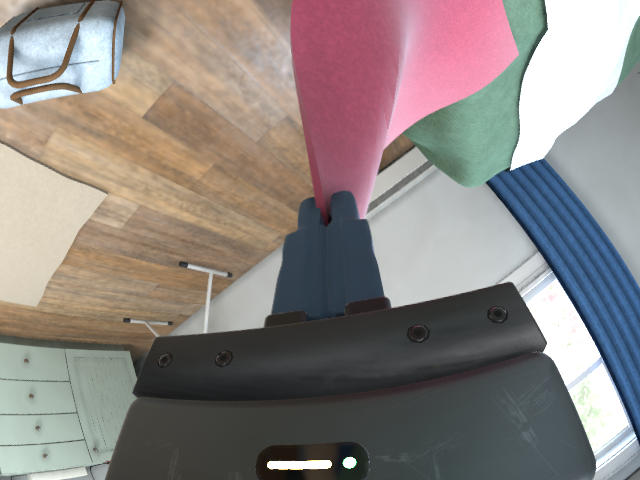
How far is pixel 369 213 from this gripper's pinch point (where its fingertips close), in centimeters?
138.4

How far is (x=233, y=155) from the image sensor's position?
3.464ft

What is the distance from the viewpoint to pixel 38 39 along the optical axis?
28.4cm

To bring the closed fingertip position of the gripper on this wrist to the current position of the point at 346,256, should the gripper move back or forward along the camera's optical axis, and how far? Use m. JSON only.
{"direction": "back", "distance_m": 0.052}

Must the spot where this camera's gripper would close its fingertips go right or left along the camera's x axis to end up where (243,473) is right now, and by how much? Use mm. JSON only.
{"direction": "left", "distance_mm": 19}

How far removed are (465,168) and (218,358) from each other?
2.180ft

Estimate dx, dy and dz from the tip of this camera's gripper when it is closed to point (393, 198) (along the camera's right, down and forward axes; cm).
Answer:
(36.0, -19.6, 134.5)

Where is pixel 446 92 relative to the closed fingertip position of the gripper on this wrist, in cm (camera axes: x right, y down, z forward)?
(13.8, -15.8, 15.2)

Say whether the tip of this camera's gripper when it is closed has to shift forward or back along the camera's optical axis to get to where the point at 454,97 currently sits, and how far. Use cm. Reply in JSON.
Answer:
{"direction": "forward", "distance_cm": 16.2}

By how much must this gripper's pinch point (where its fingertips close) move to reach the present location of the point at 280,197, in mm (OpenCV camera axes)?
(-186, -183, 1239)

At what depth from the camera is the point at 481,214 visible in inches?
51.59

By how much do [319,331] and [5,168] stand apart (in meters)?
1.072

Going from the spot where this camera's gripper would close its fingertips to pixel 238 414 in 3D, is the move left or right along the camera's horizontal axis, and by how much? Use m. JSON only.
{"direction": "left", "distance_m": 0.022}

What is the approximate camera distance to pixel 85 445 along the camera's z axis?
41.73 inches

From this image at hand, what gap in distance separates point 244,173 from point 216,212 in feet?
0.749

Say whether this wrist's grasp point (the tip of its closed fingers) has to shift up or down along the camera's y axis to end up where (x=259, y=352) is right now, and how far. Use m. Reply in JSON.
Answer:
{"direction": "down", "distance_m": 0.036}

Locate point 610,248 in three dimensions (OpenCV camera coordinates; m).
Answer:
(1.230, 0.036, 0.897)

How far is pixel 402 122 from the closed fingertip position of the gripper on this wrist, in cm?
24.6

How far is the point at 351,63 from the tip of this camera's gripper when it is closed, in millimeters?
89

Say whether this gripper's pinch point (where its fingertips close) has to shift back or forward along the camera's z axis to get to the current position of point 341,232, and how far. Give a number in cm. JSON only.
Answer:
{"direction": "back", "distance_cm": 4.0}
